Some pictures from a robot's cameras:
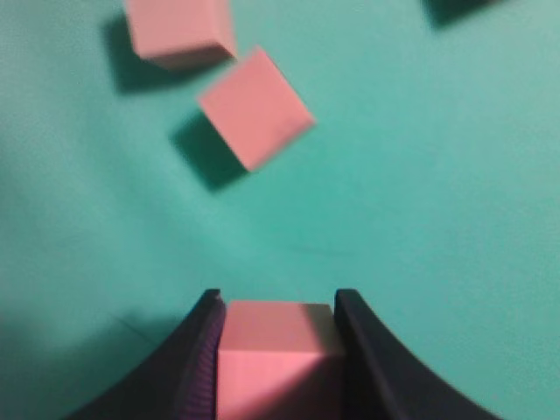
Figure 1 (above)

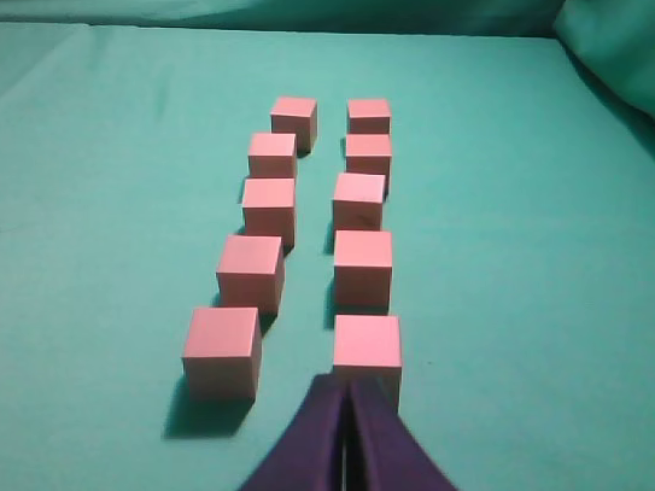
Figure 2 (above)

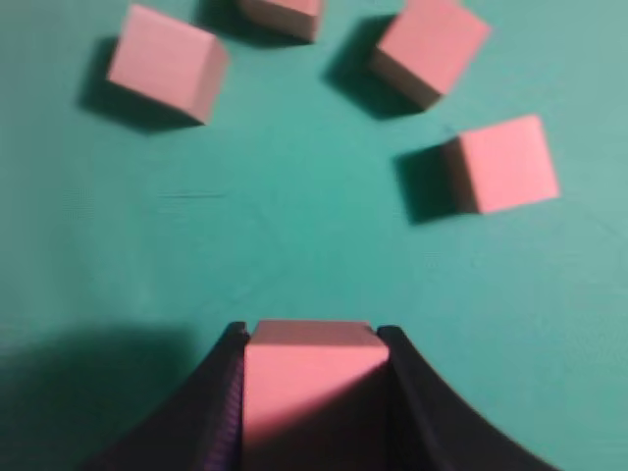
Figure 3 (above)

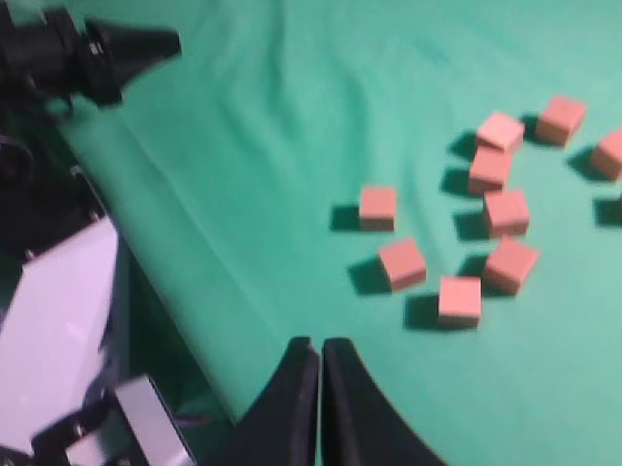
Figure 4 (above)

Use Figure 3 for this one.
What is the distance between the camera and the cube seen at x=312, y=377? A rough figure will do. Looks like 9 cm.
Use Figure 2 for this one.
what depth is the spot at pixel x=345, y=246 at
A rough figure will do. Roughly 32 cm from the viewpoint.
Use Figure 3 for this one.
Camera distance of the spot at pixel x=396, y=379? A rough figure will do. Somewhere near 9 cm.
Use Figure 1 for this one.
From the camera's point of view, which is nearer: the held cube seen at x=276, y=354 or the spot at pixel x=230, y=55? The held cube seen at x=276, y=354 is closest.
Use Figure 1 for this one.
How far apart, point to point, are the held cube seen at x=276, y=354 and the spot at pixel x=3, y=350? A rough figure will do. About 17 cm apart.
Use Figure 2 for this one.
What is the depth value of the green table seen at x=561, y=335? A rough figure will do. 30 cm.
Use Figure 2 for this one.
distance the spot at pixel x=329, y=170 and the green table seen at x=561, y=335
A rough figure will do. Best guess: 21 cm.
